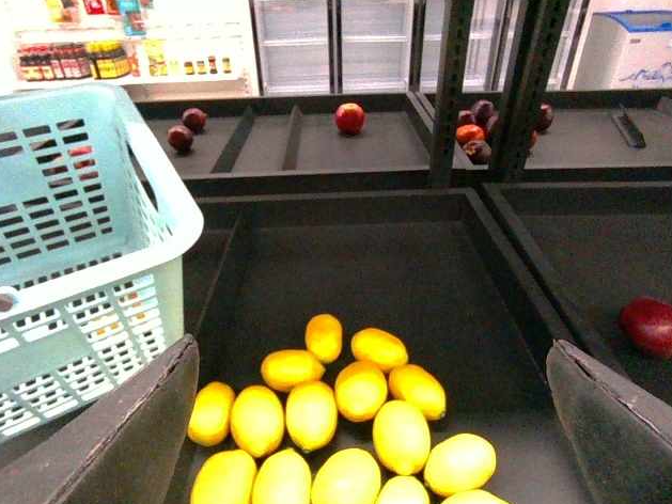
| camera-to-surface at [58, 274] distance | 500 mm |
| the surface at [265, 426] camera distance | 458 mm |
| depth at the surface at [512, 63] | 779 mm |
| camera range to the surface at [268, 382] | 535 mm |
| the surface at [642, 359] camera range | 582 mm |
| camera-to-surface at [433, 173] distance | 852 mm |
